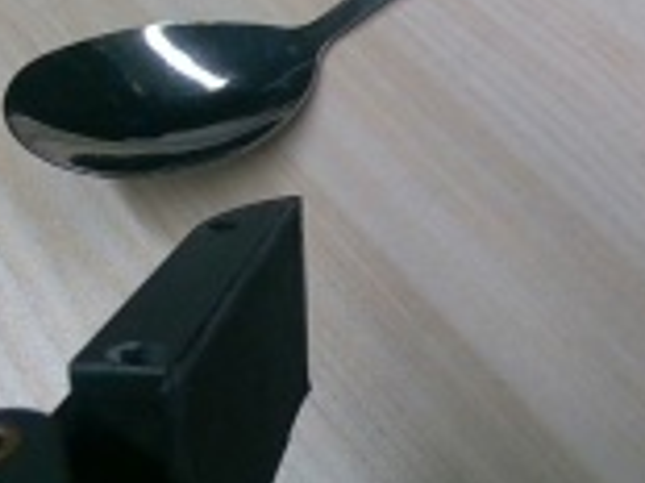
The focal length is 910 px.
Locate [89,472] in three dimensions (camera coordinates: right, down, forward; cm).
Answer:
(-1.7, 1.7, 7.3)

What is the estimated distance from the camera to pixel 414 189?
15.2 cm

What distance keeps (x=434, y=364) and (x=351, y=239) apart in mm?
26

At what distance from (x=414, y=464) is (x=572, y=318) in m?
0.032

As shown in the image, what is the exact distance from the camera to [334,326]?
14.6cm

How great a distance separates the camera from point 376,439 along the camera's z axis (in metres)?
0.137

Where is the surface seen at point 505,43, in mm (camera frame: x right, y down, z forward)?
(33, -36, 159)

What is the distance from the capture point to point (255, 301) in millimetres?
85

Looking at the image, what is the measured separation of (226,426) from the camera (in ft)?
0.258

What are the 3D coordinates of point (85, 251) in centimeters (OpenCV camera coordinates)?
(-3.8, 0.1, 16.1)

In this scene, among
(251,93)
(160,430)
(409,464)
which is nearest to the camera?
(160,430)

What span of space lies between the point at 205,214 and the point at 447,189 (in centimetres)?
4.1

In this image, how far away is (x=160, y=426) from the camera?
7.0 cm

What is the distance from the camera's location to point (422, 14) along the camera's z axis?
16.6 centimetres

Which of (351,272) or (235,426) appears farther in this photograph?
(351,272)

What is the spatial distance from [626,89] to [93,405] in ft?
0.364

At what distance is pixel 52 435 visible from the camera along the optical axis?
7.0cm

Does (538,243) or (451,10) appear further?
(451,10)

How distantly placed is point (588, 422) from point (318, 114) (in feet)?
0.232

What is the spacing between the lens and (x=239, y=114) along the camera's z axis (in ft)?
0.503

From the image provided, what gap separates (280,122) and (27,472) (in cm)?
9.8

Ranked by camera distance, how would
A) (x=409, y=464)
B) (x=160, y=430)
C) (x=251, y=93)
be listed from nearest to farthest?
(x=160, y=430) → (x=409, y=464) → (x=251, y=93)

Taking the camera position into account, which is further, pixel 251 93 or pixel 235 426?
pixel 251 93
